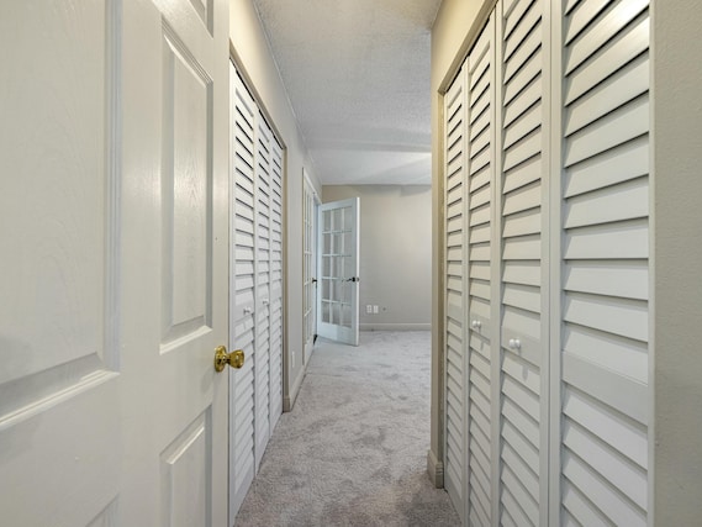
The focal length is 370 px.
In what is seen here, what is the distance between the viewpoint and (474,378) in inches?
54.9

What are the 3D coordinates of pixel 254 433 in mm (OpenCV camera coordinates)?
(-495, 876, 1892)

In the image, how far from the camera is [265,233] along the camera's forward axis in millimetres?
2202

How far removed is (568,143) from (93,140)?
2.86ft

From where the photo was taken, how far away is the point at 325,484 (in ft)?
6.08

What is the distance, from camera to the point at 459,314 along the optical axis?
61.8 inches

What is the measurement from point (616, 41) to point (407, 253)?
5.43 metres

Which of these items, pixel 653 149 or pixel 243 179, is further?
pixel 243 179

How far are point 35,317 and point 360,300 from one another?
5678 mm

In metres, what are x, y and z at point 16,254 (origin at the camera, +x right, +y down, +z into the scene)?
(-0.34, -0.01, 0.37)

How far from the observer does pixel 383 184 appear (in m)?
6.02

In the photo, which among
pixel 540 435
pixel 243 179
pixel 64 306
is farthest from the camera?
pixel 243 179

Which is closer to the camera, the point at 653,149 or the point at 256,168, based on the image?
the point at 653,149

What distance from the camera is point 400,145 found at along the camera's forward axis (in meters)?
3.93

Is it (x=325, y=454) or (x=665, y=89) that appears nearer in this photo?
(x=665, y=89)

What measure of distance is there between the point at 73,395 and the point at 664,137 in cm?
83

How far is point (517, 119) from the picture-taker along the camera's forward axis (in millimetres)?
1033

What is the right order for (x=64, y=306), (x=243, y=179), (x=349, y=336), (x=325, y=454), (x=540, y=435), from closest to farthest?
1. (x=64, y=306)
2. (x=540, y=435)
3. (x=243, y=179)
4. (x=325, y=454)
5. (x=349, y=336)

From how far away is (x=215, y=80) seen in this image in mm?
874

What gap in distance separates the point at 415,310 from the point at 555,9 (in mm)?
5408

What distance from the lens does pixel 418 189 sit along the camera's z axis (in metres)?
6.03

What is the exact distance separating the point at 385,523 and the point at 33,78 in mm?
1842

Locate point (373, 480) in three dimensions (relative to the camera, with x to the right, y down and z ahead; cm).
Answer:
(11, 112, 189)
